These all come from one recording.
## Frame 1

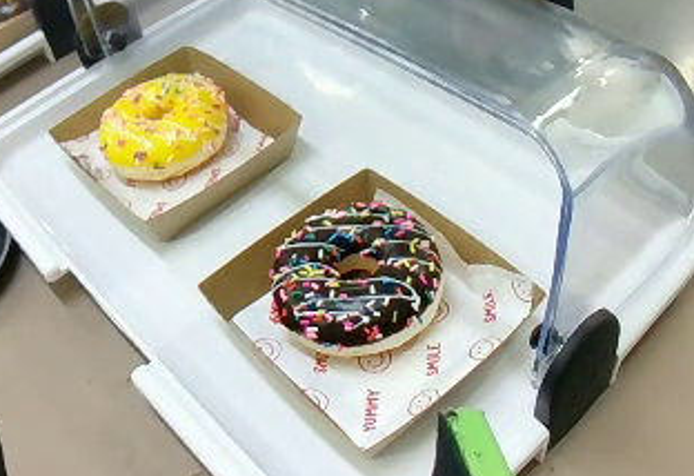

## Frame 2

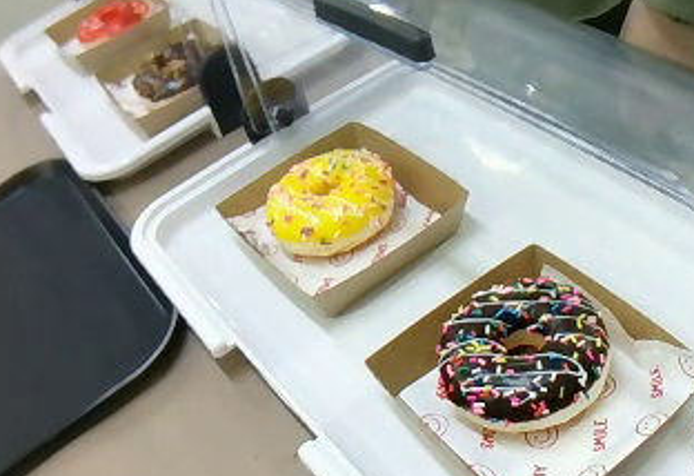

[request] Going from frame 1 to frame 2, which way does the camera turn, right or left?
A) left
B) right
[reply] A
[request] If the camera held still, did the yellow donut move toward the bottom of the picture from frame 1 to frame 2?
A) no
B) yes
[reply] B
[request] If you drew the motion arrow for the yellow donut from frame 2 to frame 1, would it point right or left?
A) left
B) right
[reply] A
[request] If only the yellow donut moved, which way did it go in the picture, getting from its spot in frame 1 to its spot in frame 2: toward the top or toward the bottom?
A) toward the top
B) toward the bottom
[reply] B
